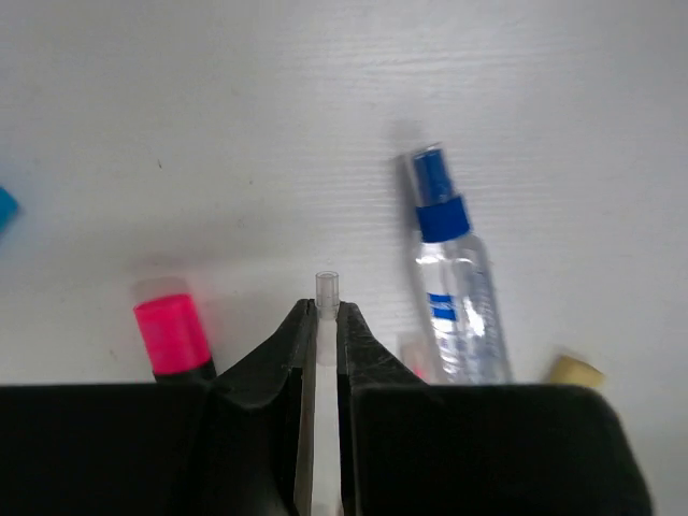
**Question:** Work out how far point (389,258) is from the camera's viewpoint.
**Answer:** 0.206 m

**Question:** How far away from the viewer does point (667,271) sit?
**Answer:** 0.226 m

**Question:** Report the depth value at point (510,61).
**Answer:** 0.189 m

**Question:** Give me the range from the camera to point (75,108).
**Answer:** 0.173 m

